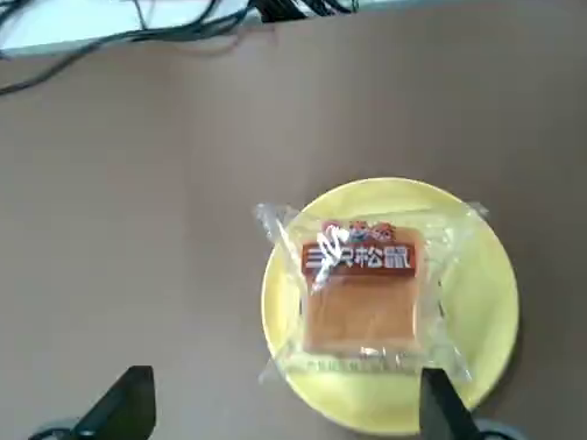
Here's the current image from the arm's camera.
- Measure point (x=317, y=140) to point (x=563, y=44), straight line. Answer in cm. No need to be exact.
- 21 cm
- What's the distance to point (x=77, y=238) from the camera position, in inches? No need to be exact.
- 16 in
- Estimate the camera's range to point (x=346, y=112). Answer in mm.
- 371 mm
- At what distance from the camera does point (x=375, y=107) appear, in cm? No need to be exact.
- 37 cm
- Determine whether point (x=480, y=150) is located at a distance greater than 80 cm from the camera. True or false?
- False
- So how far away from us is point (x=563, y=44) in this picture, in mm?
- 349 mm
